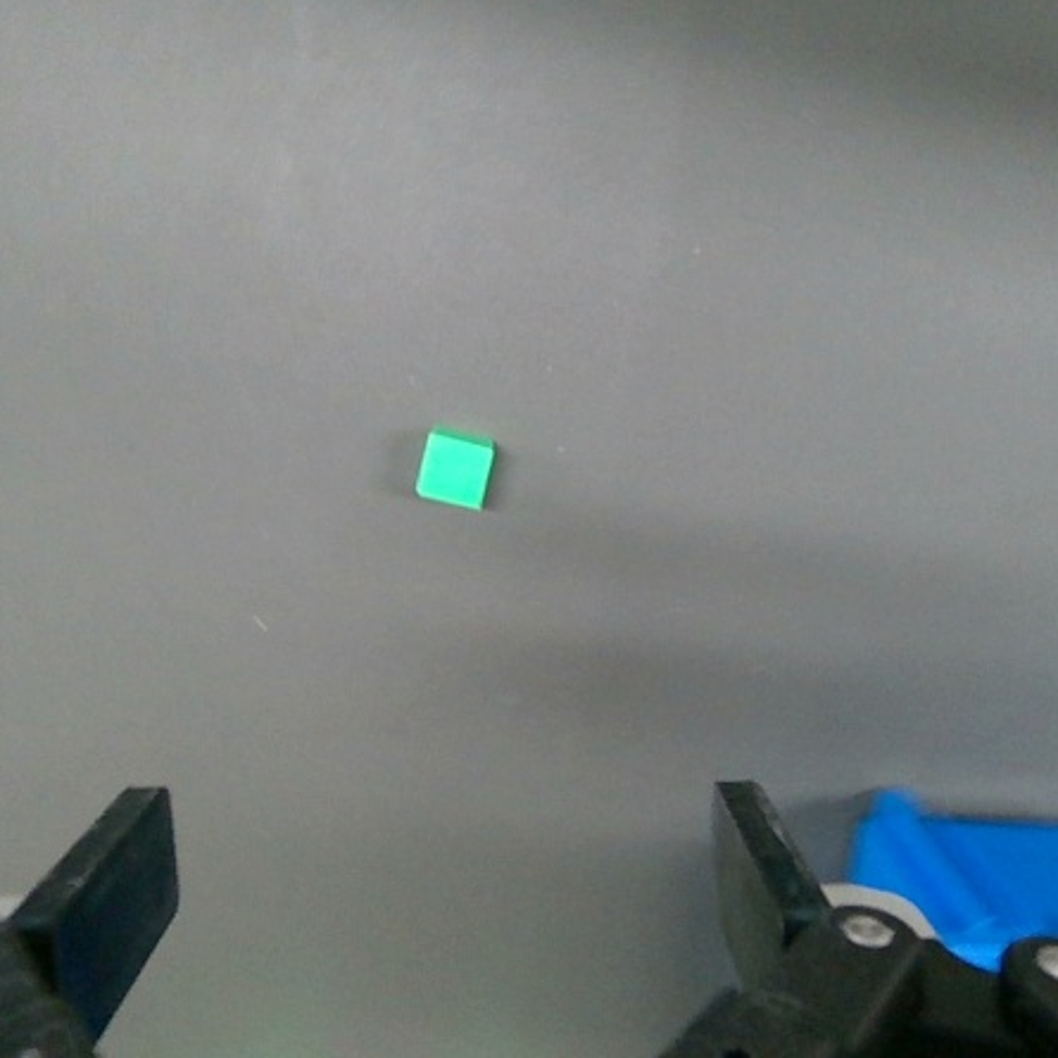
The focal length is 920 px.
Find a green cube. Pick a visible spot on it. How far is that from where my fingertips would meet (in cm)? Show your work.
Where the fingertips would meet: pixel (446, 846), depth ≈ 16.4 cm
Green cube: pixel (455, 471), depth ≈ 53.1 cm
Ahead = object depth - fingertip depth = 53.1 - 16.4 = 36.7 cm
Right of the fingertips ≈ -1.8 cm
Down from the fingertips ≈ -7.7 cm
Total distance = sqrt(ahead^2 + right^2 + down^2) = sqrt(36.7^2 + (-1.8)^2 + (-7.7)^2) = 37.5 cm
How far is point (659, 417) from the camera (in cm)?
54.3
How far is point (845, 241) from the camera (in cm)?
52.2
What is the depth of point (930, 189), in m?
0.516
